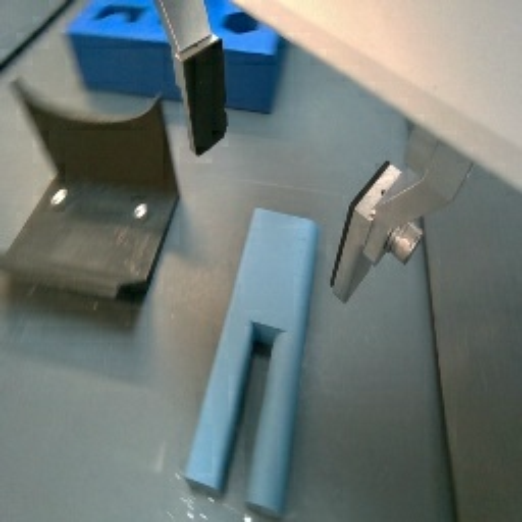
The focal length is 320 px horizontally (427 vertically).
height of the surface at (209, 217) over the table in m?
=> Measured up from the table, the surface at (209, 217) is at 0.000 meters.
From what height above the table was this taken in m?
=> The lens's height over the table is 0.199 meters.
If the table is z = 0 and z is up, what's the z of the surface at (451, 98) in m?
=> The surface at (451, 98) is 0.162 meters above the table.
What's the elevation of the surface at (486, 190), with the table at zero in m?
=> The surface at (486, 190) is 0.042 meters above the table.
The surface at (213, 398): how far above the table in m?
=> Measured up from the table, the surface at (213, 398) is at 0.020 meters.
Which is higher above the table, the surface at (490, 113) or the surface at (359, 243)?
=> The one that's higher is the surface at (490, 113).
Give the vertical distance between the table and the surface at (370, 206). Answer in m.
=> The surface at (370, 206) is 0.120 meters above the table.
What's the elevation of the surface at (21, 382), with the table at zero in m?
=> Relative to the table, the height of the surface at (21, 382) is 0.000 meters.
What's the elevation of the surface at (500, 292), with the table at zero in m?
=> Measured up from the table, the surface at (500, 292) is at 0.038 meters.
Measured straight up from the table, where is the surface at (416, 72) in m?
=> The surface at (416, 72) is 0.164 meters above the table.
